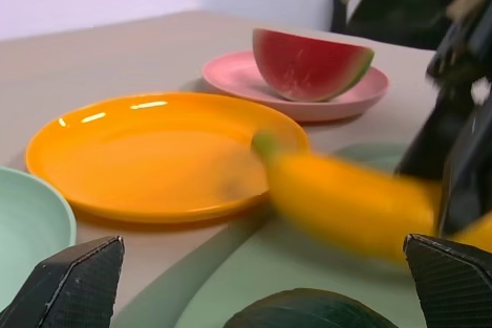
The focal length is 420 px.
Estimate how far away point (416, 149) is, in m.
0.208
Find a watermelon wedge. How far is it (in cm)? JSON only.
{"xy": [307, 69], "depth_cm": 36.1}
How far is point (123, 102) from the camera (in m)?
0.331
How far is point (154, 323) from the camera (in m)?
0.159
